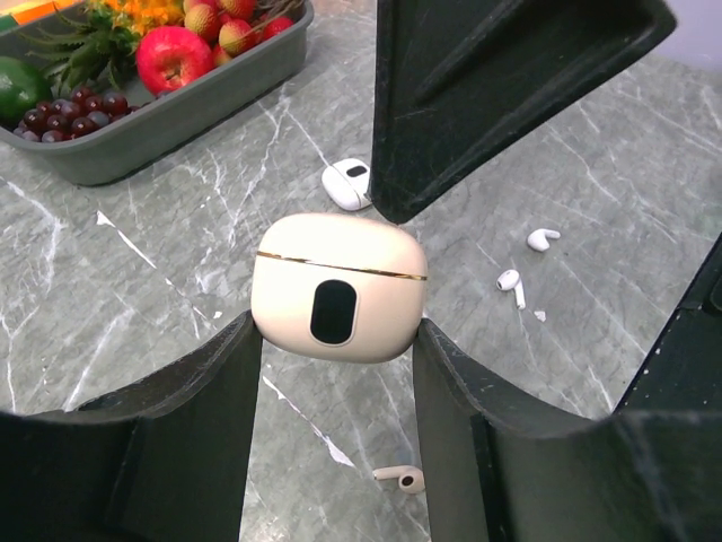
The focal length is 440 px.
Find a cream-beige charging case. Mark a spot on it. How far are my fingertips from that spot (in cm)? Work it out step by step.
Where the fingertips would meet: pixel (341, 326), depth ≈ 14.9 cm
Cream-beige charging case: pixel (340, 288), depth ≈ 12.6 cm
Forward = object depth - fingertip depth = 12.6 - 14.9 = -2.3 cm
Right of the fingertips ≈ 0.0 cm
Down from the fingertips ≈ -1.4 cm
Straight-line distance = √(forward² + right² + down²) = √((-2.3)² + 0.0² + (-1.4)²) = 2.7 cm
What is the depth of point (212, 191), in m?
0.417
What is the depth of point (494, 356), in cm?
31.2
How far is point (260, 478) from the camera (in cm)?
26.9
